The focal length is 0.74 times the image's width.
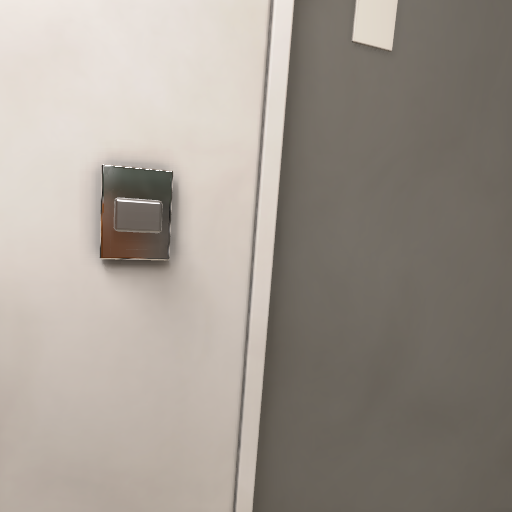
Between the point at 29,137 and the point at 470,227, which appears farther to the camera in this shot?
the point at 470,227

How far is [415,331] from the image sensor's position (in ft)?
3.20

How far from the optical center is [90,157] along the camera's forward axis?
2.010ft

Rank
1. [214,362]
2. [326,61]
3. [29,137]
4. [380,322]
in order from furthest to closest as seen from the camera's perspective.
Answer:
[380,322]
[326,61]
[214,362]
[29,137]

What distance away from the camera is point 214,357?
2.416 ft

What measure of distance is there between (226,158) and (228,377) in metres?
0.41

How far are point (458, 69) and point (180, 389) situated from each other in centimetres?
93.3

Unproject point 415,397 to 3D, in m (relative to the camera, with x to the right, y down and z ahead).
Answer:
(0.416, 0.369, 1.010)

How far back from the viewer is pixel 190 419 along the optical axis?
739mm

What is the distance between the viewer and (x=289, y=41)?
688 millimetres

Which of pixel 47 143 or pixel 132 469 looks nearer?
pixel 47 143

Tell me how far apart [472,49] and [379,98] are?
0.28 m

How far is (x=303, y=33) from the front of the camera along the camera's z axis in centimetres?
76.0

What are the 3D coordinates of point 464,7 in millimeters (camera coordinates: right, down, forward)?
(473, -564, 877)

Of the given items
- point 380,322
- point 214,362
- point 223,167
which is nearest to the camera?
point 223,167

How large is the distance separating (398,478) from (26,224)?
3.511 feet

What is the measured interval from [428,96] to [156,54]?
61.2cm

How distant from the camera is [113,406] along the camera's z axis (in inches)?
26.99

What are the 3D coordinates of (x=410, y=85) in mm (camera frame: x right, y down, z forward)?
(344, -379, 861)

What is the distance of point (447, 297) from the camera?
99.4 cm

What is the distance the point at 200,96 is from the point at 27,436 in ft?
2.10

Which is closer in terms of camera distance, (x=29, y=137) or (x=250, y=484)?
(x=29, y=137)

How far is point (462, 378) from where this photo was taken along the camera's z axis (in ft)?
3.47
